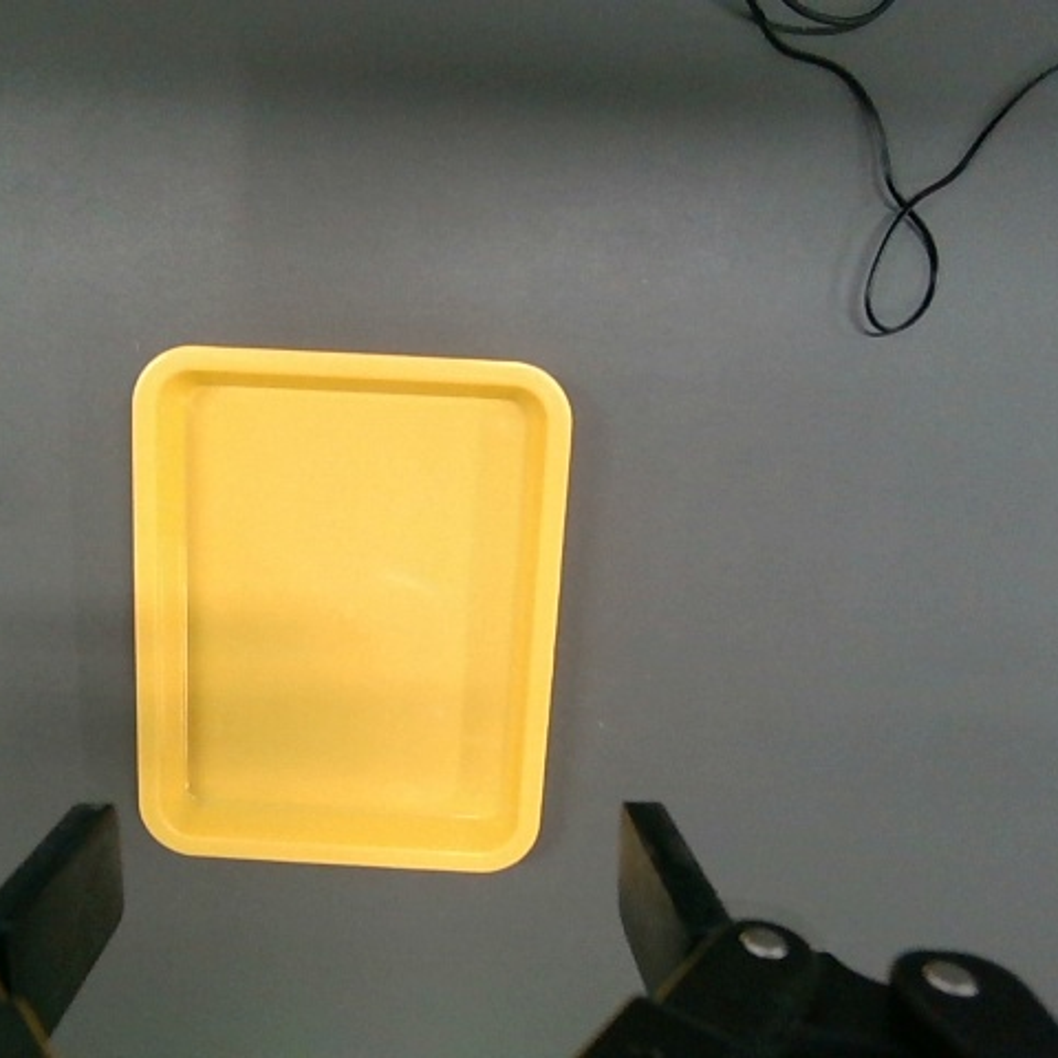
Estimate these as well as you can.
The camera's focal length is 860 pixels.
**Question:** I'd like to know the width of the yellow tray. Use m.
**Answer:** 0.261 m, roughly.

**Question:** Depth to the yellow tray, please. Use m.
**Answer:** Roughly 0.550 m from the viewpoint.

